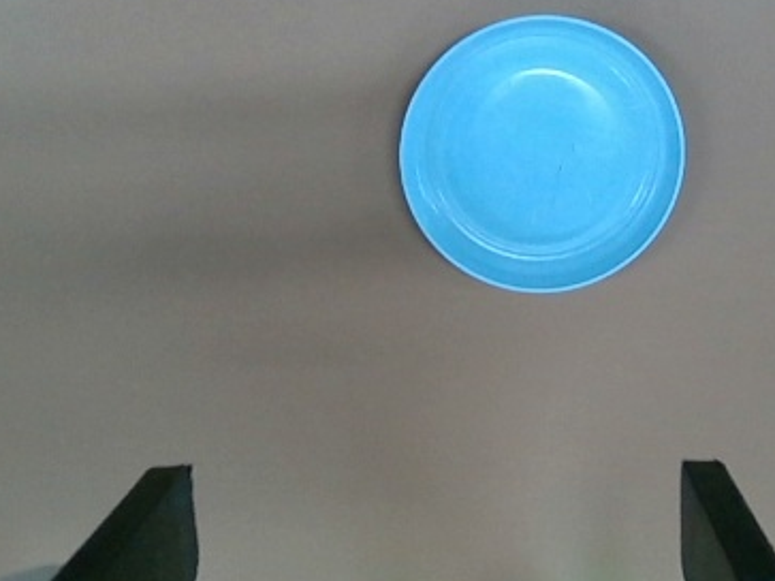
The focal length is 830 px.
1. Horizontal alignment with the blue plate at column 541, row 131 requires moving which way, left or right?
Right, judging by the image.
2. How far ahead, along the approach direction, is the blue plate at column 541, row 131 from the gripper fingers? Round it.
Around 17 in forward.
